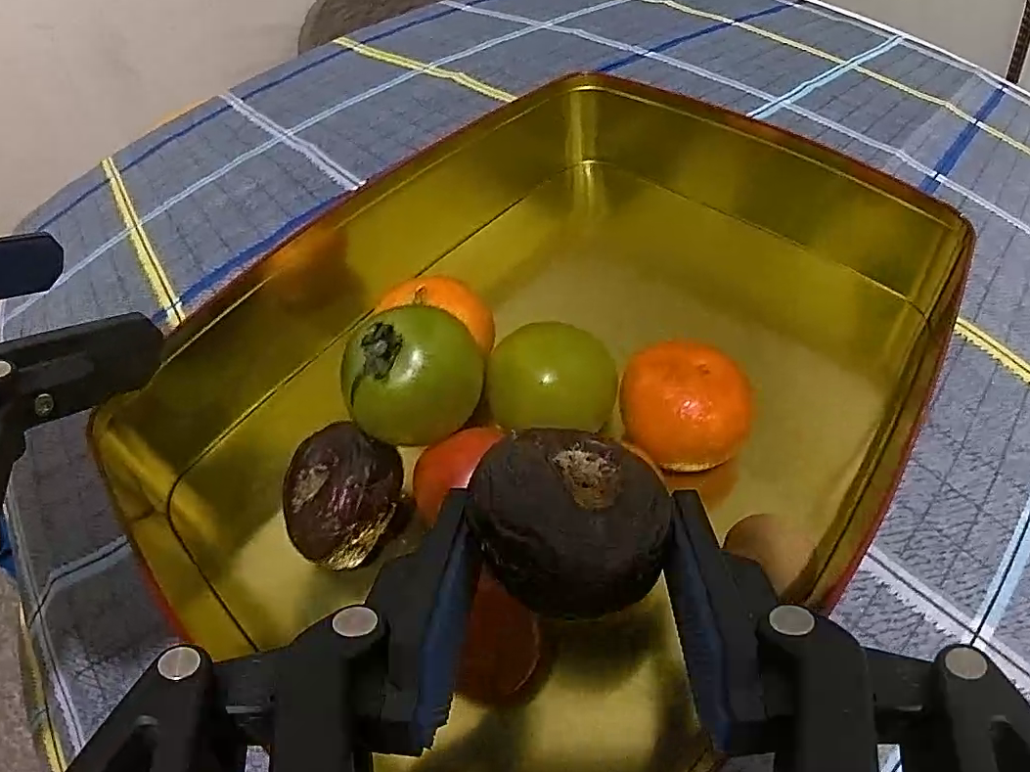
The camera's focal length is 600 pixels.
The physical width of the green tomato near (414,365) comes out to 35 millimetres.
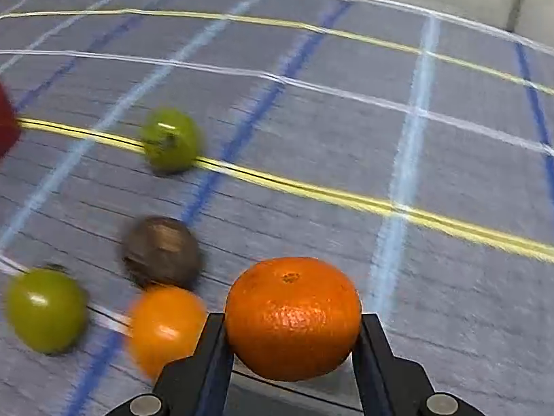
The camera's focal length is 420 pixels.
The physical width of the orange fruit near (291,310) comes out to 36 millimetres.
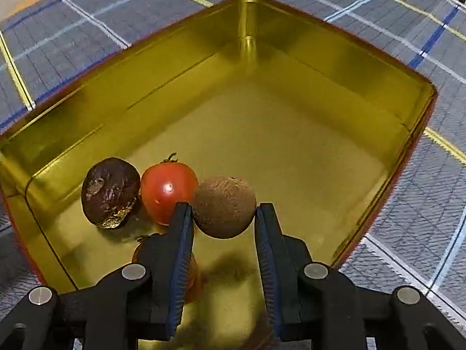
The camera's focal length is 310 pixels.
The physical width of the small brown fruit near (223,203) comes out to 24 millimetres.
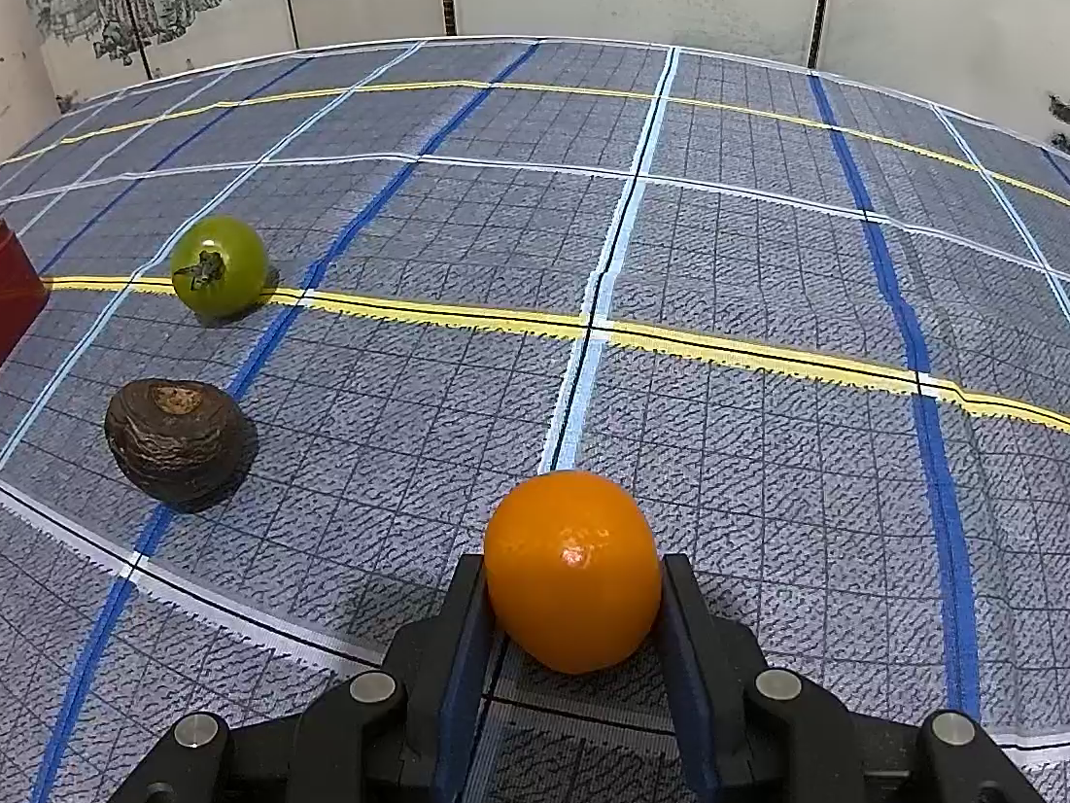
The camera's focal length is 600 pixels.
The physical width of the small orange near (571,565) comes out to 31 millimetres.
